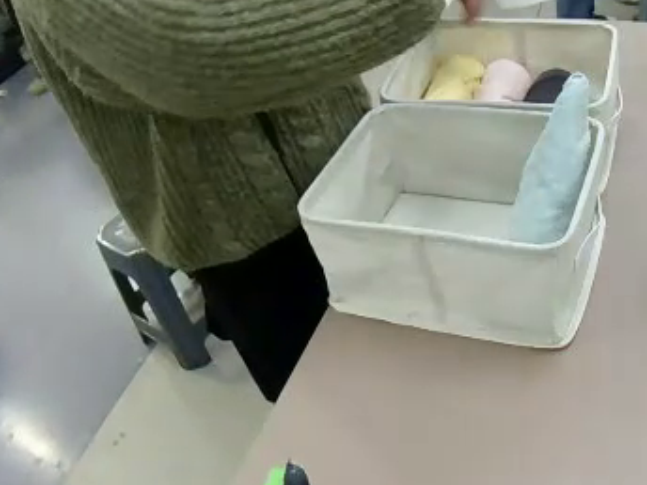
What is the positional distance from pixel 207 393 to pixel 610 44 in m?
1.459

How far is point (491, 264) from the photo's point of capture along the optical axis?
61.1cm

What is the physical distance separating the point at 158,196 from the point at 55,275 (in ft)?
6.518

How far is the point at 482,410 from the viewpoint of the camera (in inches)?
24.46

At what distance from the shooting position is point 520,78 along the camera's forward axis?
0.918m

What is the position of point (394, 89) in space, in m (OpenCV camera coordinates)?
(0.088, -0.198, 0.862)

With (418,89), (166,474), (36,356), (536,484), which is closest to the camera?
(536,484)

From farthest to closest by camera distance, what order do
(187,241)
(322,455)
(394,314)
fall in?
1. (187,241)
2. (394,314)
3. (322,455)

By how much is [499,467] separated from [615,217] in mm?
358

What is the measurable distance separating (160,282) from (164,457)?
0.478m

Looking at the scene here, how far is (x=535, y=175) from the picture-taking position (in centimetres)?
64.7

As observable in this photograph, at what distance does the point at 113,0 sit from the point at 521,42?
2.027 feet

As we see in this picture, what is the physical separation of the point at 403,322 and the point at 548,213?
197mm

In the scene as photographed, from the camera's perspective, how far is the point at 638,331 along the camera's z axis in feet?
2.082

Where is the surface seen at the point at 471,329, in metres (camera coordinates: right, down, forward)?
(0.151, 0.090, 0.685)

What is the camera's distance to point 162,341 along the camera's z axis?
6.510ft

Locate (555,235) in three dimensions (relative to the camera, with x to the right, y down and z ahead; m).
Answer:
(0.225, -0.007, 0.638)

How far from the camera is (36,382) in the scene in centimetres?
212.3

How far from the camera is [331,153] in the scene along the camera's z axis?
0.856m

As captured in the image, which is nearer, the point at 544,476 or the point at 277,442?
the point at 544,476

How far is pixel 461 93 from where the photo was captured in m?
0.914

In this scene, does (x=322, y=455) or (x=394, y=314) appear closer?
(x=322, y=455)

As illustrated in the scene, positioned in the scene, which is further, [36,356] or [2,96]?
[2,96]
